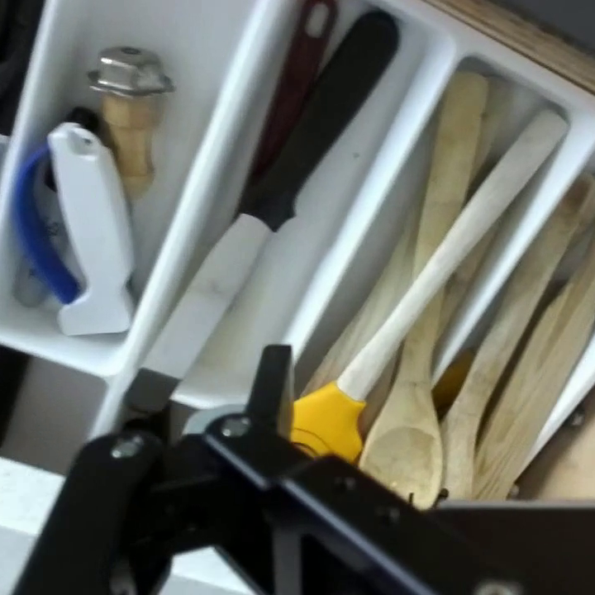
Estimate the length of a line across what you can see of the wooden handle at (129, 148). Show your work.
Physical span ~ 5.9 cm
Endpoints: (129, 97), (129, 197)
Span in the image = 197 - 97 = 100 px
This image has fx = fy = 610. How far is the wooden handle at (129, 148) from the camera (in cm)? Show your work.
Distance = focal length * physical span / span in the image = 610 * 5.9 / 100 = 36.0 cm
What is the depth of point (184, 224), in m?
0.358
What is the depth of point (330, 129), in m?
0.351
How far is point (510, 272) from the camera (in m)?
0.403
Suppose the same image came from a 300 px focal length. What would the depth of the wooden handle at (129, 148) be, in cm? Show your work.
Distance = focal length * physical span / span in the image = 300 * 5.9 / 100 = 17.7 cm
